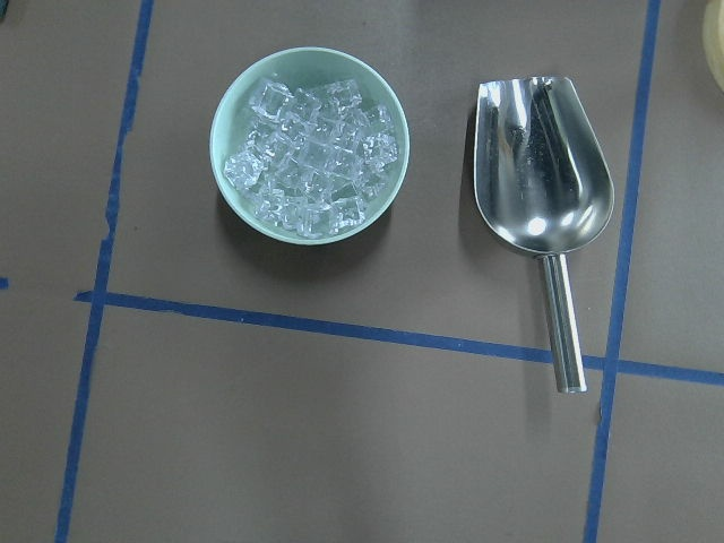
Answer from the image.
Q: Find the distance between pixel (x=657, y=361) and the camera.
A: About 40.7 cm.
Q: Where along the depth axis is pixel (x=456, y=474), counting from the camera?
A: About 40.2 cm.
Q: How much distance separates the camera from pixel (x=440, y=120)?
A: About 41.4 cm.
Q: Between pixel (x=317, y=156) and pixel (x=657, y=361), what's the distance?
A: About 30.5 cm.
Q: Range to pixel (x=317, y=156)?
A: About 38.0 cm.
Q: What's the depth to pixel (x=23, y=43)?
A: About 41.5 cm.
